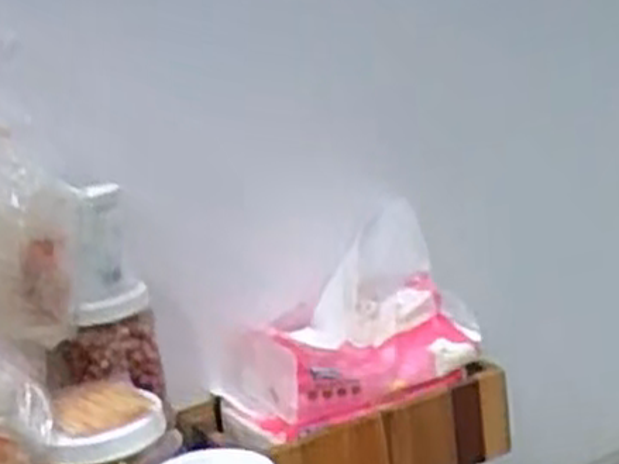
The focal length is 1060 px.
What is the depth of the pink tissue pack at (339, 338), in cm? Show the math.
Opposite edges: (220, 402), (435, 282)
Real size: about 20.9 cm
Apparent size = sqrt((435 - 220)^2 + (402 - 282)^2) = 246 px
Distance = focal length * real size / apparent size = 1060 * 20.9 / 246 = 90.1 cm
